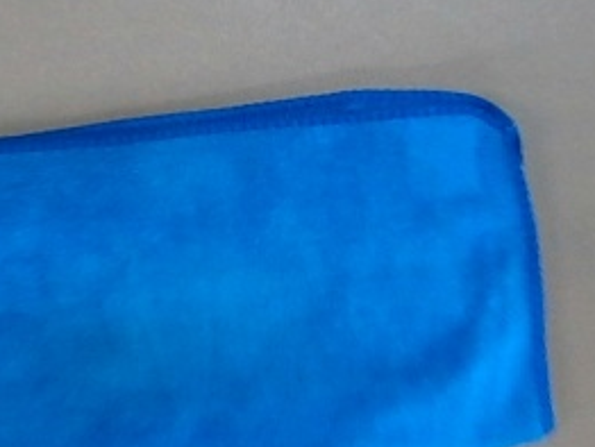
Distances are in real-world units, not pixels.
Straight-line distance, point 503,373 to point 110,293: 15.6cm.
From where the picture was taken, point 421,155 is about 33.4cm away.
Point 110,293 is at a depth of 33.8cm.
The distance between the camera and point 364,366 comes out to 34.9cm.
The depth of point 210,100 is 33.1cm.
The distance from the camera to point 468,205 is 33.9cm.
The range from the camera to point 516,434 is 35.8cm.
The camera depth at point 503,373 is 35.2cm.
